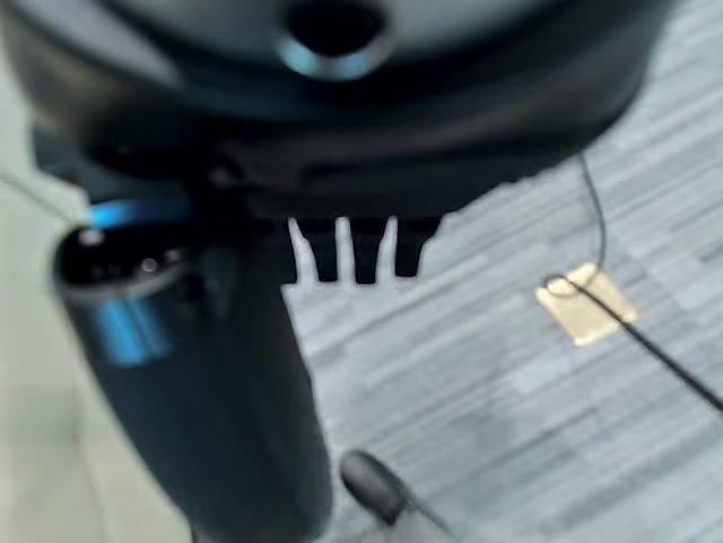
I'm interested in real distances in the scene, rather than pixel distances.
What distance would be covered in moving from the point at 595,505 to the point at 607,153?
2.244ft

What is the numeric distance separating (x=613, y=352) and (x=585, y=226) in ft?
0.824

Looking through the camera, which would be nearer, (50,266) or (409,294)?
(50,266)

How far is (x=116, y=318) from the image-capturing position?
6.3cm

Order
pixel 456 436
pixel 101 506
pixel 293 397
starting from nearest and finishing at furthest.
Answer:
1. pixel 293 397
2. pixel 101 506
3. pixel 456 436

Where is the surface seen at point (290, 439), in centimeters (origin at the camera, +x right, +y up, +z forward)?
(-1.9, -4.2, 9.2)

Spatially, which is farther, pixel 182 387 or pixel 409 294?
pixel 409 294

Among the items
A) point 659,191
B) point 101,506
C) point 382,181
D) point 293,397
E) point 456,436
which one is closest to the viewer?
point 382,181

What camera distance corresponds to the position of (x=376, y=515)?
0.557 m

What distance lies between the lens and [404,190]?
6.7 cm

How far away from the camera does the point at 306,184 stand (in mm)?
62

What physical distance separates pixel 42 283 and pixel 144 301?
572 millimetres

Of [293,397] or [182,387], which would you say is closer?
[182,387]

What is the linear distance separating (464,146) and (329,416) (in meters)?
0.623

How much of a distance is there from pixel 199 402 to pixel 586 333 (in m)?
0.713

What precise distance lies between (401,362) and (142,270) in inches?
23.50

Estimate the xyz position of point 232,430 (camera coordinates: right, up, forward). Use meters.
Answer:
(-0.029, -0.034, 0.078)

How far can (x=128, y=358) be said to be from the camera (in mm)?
65

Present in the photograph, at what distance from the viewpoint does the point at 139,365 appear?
0.066m

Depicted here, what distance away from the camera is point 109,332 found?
0.064 m

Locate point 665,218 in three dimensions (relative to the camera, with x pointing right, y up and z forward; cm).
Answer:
(60.9, 12.8, 67.7)

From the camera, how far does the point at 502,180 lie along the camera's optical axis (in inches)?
2.60

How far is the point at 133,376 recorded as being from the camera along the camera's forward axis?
0.218ft
